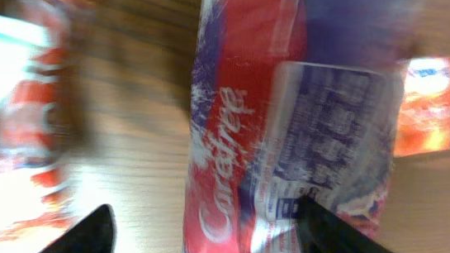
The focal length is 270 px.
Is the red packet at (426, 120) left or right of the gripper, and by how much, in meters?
Just about 0.177 meters to the right.
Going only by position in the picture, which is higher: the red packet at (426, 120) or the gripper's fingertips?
In the picture, the red packet at (426, 120) appears higher than the gripper's fingertips.
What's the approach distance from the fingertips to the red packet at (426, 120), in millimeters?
Estimated 121 millimeters.
